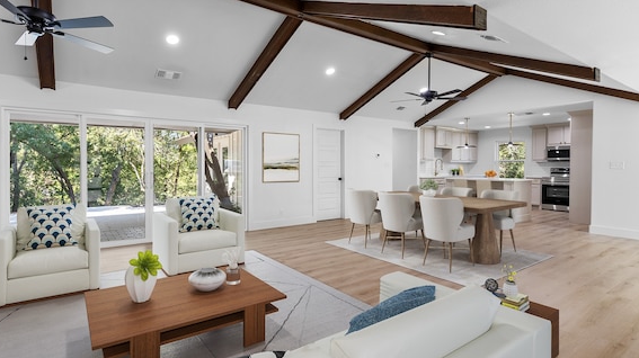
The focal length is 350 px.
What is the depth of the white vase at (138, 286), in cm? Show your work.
Edge pixels: (133, 267), (133, 302)
Real size ~ 22.9 cm
Size in pixels = 302 - 267 = 35 px
Depth = focal length * real size / size in pixels = 350 * 22.9 / 35 = 229.0 cm
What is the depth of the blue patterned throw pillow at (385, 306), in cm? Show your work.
Edge pixels: (349, 323), (436, 288)
Real size ~ 37.7 cm
Size in pixels = sqrt((436 - 349)**2 + (323 - 288)**2) = 94 px
Depth = focal length * real size / size in pixels = 350 * 37.7 / 94 = 140.4 cm
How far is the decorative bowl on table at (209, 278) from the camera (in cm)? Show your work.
Edge pixels: (188, 280), (226, 276)
Real size ~ 27.5 cm
Size in pixels = sqrt((226 - 188)**2 + (280 - 276)**2) = 38 px
Depth = focal length * real size / size in pixels = 350 * 27.5 / 38 = 253.3 cm
